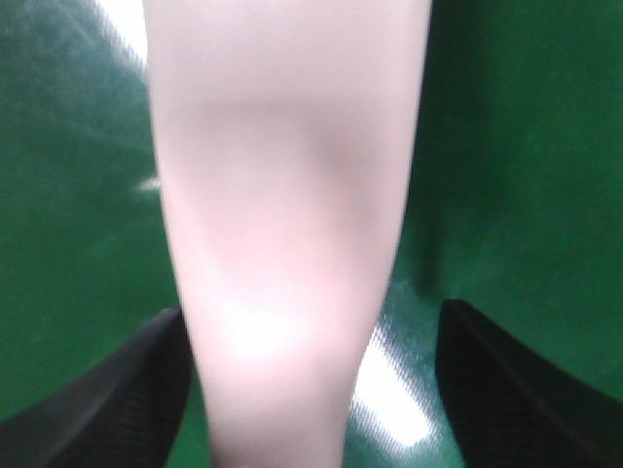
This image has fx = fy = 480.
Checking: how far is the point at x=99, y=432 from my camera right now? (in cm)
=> 6.9 cm
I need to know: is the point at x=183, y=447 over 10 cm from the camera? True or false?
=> true
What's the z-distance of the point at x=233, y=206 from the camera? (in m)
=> 0.083 m
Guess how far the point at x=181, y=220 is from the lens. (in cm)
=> 8.6 cm
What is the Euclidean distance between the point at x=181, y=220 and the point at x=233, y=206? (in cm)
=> 1.1 cm
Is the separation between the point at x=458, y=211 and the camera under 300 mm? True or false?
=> true
